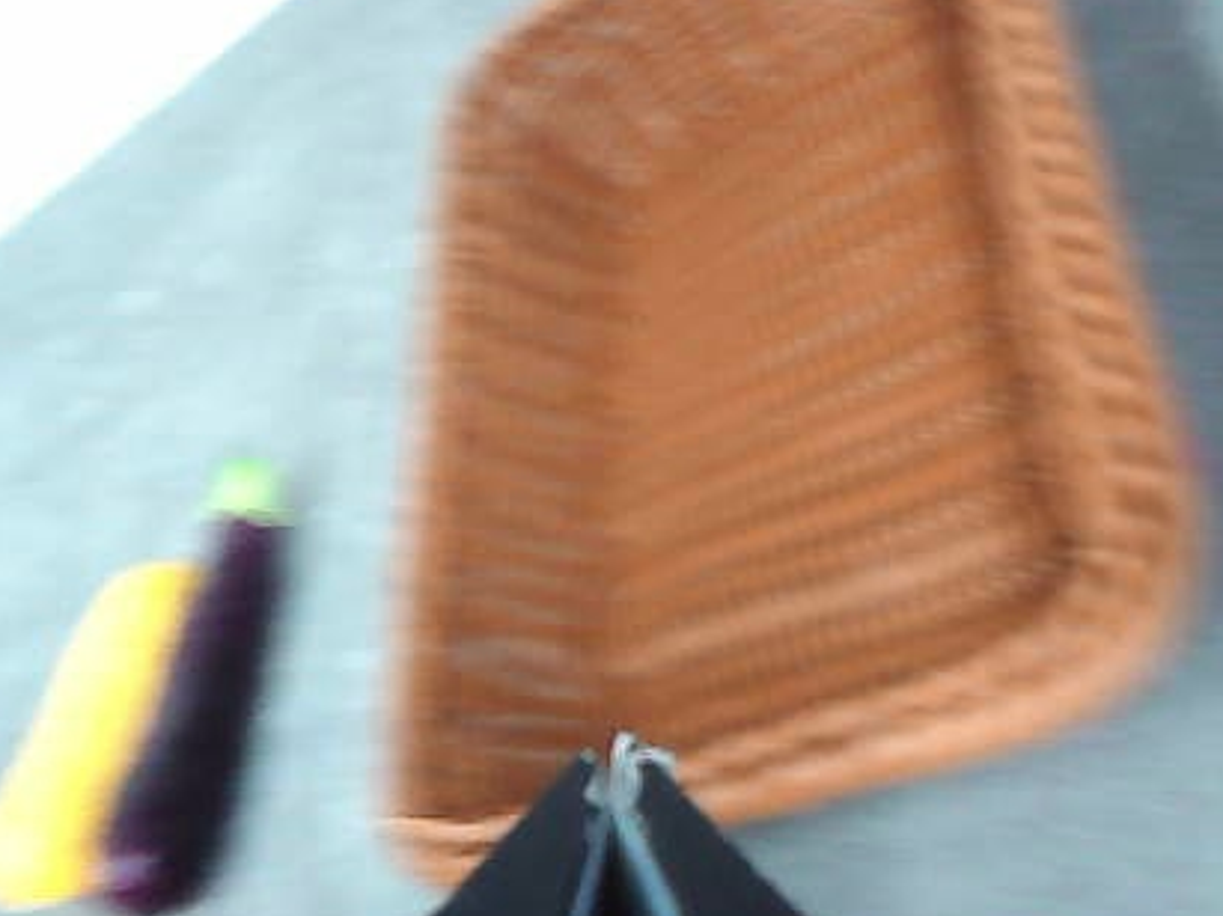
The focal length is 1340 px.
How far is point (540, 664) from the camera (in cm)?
34.6
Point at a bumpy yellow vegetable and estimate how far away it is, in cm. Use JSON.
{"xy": [40, 828], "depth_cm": 44.4}
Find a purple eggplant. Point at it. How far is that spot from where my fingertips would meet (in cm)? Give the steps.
Where the fingertips would meet: pixel (626, 784), depth ≈ 13.4 cm
Purple eggplant: pixel (183, 780), depth ≈ 44.8 cm
Forward = object depth - fingertip depth = 44.8 - 13.4 = 31.4 cm
Right of the fingertips ≈ -14.8 cm
Down from the fingertips ≈ 5.9 cm
Straight-line distance = √(forward² + right² + down²) = √(31.4² + (-14.8)² + 5.9²) = 35.2 cm
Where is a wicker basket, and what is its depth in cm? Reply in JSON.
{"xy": [804, 492], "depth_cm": 34.0}
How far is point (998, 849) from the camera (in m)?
0.277
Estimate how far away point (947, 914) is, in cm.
27.8
